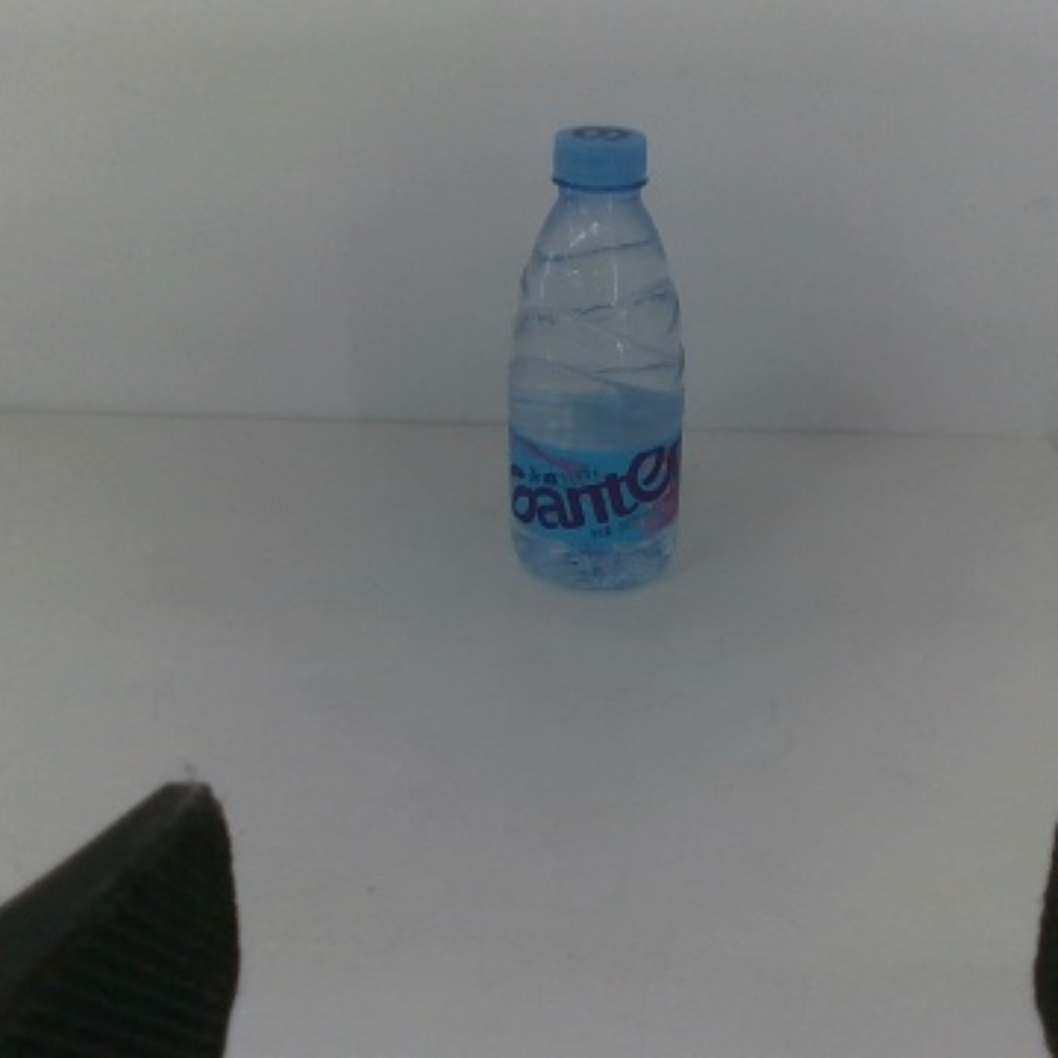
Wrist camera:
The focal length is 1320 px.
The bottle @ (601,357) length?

It comes to about 169 millimeters.

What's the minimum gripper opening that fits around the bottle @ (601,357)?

Maybe 63 millimeters.

